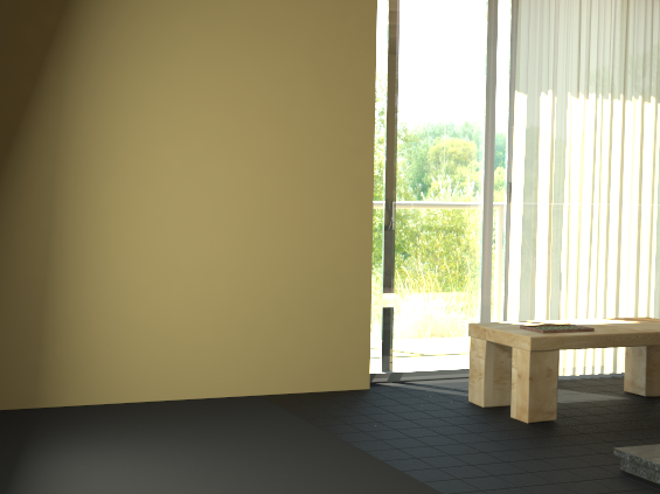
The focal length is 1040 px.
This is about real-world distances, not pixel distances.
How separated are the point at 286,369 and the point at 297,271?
0.51 meters

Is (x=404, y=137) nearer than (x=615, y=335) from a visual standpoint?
No

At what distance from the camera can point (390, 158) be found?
227 inches

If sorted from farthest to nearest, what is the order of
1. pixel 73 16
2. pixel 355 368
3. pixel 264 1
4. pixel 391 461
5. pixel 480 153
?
pixel 480 153, pixel 355 368, pixel 264 1, pixel 73 16, pixel 391 461

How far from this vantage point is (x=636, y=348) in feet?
18.6

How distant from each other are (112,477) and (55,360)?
1.28m

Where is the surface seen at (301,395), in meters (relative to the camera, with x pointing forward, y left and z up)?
(5.37, 0.15, -0.77)

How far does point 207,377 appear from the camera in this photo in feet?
17.1

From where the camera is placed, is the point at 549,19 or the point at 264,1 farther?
the point at 549,19

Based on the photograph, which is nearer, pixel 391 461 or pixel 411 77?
pixel 391 461

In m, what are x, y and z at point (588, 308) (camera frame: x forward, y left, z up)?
(6.12, -1.48, -0.35)

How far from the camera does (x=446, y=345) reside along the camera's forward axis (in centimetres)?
599

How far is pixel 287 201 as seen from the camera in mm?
5338

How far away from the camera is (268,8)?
17.2 feet

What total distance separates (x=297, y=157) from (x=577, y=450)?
1996 mm

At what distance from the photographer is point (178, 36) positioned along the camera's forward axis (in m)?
5.04

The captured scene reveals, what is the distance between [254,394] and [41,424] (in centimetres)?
119

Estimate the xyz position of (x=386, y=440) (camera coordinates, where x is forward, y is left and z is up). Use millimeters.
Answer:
(4450, -234, -822)

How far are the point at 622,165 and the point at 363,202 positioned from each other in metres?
1.65

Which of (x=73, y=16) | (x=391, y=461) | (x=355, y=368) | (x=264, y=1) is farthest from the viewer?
(x=355, y=368)

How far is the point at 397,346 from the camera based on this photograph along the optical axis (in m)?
5.85

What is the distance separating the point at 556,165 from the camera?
5.99m

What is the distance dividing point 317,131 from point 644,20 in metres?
2.17
